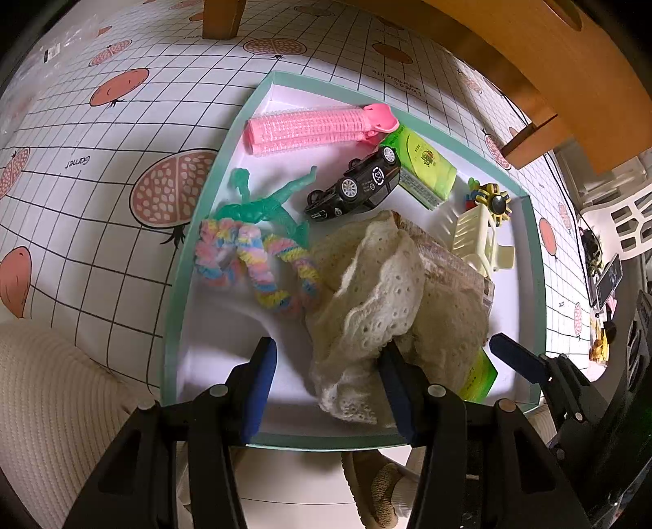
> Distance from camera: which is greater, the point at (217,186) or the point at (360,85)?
The point at (360,85)
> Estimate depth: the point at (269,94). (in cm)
15.9 centimetres
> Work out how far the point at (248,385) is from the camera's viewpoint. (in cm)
7.6 centimetres
